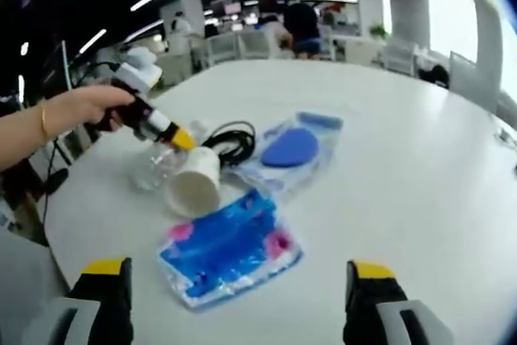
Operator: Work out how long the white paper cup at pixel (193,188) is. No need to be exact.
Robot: 9 cm end to end.
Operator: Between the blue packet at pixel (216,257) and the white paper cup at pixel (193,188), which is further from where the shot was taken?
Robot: The white paper cup.
